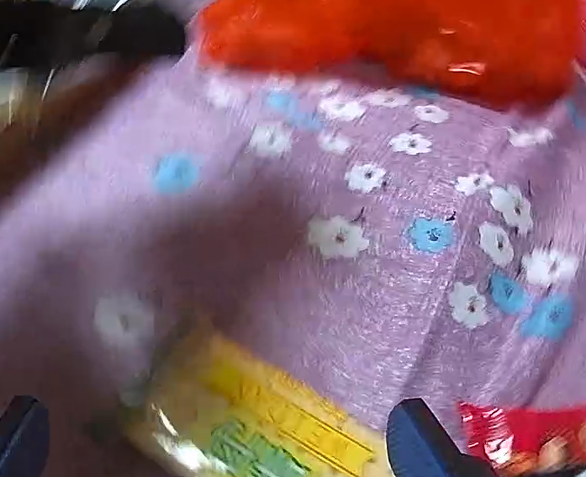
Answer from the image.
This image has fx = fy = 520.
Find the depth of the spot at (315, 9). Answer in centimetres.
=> 28.6 cm.
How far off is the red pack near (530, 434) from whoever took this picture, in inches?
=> 6.2 in.
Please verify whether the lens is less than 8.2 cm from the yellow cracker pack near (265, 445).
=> No.
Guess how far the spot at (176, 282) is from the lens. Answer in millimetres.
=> 210 mm.
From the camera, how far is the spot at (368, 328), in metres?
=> 0.200 m.
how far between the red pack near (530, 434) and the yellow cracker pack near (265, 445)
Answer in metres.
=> 0.093 m.
